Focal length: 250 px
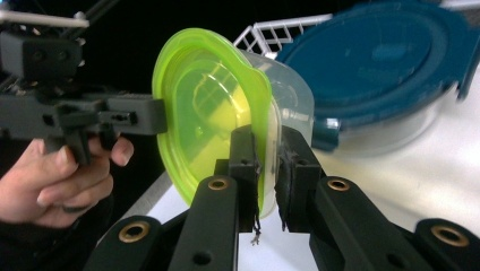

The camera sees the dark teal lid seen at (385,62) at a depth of 18.3 centimeters.
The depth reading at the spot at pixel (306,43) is 25.2 centimeters.
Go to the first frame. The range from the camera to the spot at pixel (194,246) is 4.9 centimeters.
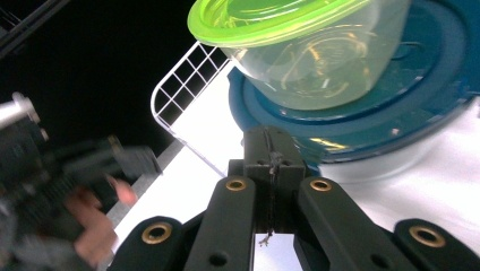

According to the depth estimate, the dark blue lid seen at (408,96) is 12.0 centimeters from the camera.
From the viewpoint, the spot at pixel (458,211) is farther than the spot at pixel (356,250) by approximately 23.0 centimeters.
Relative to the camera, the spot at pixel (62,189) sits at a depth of 20.2 centimeters.
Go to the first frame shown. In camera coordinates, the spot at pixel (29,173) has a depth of 19.3 centimeters.
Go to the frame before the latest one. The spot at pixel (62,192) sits 20.1 centimeters from the camera.
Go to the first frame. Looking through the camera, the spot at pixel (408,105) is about 15.2 centimeters away.
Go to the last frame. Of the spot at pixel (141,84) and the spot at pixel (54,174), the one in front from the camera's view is the spot at pixel (54,174).
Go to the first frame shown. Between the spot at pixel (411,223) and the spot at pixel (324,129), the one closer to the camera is the spot at pixel (324,129).
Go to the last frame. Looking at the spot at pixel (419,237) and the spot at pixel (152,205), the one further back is the spot at pixel (152,205).
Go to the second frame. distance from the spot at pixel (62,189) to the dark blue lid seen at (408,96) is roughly 25.1 centimeters
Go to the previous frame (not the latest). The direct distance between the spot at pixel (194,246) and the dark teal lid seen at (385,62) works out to 19.4 centimeters.
